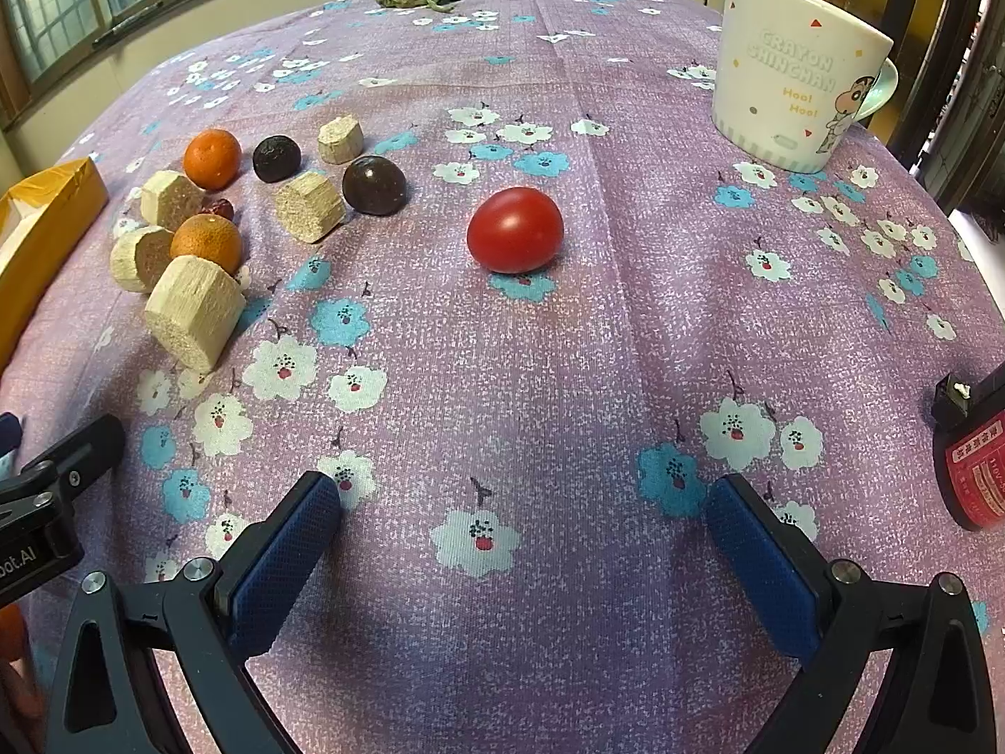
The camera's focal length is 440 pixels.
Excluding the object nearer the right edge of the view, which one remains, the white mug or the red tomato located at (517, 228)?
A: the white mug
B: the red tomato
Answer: B
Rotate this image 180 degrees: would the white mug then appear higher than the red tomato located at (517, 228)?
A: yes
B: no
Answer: B
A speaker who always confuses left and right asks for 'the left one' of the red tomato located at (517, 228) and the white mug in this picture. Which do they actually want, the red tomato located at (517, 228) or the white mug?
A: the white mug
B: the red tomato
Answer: A
